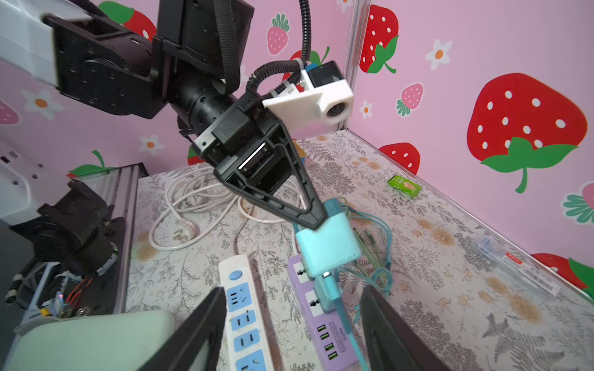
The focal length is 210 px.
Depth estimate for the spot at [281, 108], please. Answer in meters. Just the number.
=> 0.191
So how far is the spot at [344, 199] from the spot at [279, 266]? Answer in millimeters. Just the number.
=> 233
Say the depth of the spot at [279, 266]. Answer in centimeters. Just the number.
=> 39.1
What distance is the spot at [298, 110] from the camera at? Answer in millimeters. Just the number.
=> 197
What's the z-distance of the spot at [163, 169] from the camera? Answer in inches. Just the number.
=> 25.9
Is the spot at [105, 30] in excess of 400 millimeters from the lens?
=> No
